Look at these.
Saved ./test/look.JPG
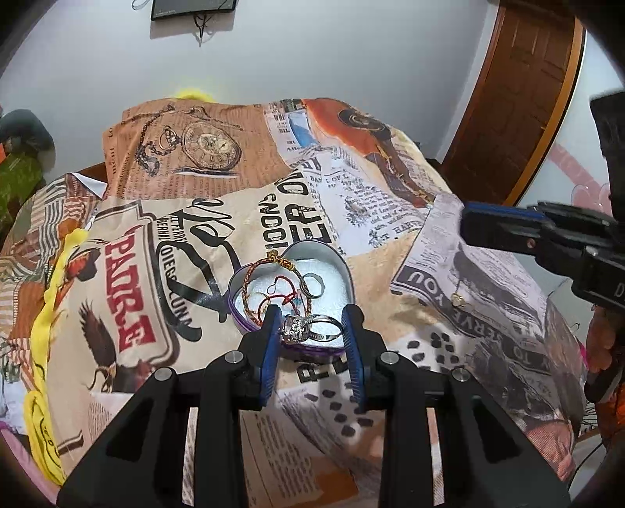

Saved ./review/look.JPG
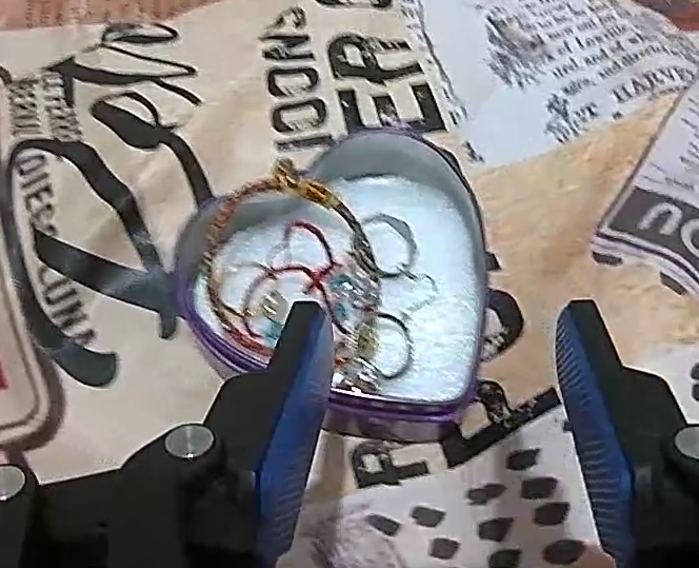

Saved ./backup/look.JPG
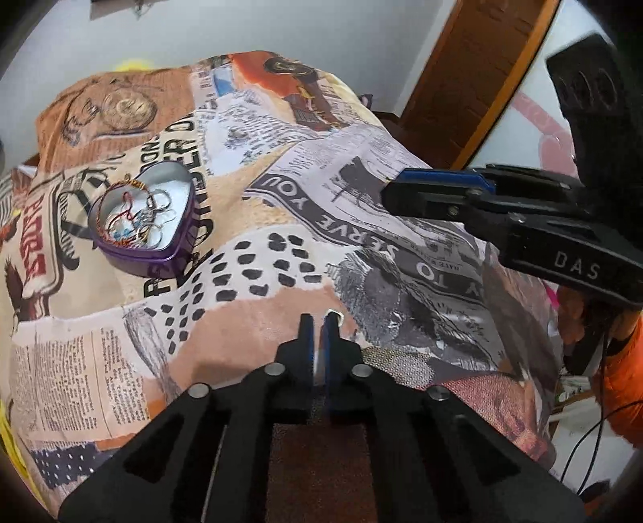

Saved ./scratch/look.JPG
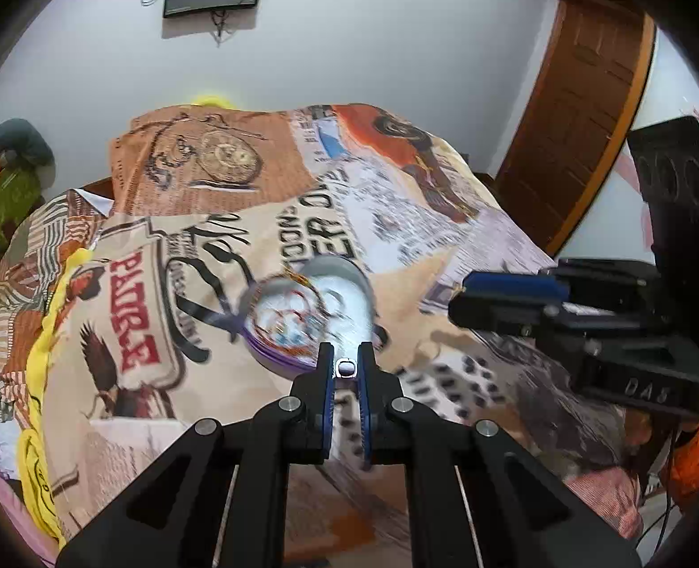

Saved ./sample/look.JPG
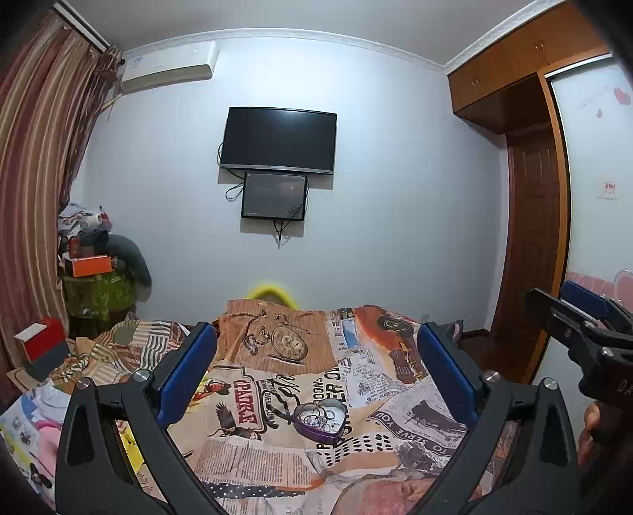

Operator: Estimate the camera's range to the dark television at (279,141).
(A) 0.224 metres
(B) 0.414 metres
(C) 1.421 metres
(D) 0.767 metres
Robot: C
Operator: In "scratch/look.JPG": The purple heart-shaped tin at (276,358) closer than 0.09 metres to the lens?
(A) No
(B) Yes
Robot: A
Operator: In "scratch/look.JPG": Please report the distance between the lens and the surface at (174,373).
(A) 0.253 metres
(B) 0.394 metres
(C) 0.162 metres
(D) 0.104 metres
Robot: C
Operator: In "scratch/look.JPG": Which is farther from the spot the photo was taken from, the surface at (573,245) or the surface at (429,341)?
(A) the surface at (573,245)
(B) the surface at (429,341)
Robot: A
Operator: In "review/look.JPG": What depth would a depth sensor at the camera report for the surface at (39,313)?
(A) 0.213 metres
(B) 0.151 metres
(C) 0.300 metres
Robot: A
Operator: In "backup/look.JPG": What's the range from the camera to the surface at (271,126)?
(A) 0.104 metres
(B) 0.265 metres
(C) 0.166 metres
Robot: B
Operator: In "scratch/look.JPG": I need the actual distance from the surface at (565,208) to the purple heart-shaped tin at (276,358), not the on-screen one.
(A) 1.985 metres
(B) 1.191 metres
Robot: A
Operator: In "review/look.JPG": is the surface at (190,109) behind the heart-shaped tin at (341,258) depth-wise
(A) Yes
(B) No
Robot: A
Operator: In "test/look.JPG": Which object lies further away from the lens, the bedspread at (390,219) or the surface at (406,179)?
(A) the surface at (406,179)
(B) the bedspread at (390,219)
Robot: A
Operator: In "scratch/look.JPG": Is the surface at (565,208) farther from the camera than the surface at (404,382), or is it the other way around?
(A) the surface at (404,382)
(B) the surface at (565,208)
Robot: B
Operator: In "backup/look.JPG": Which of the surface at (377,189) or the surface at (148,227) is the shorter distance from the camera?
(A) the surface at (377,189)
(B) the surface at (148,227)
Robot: B
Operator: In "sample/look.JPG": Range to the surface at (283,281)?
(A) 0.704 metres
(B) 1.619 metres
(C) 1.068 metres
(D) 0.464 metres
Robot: B
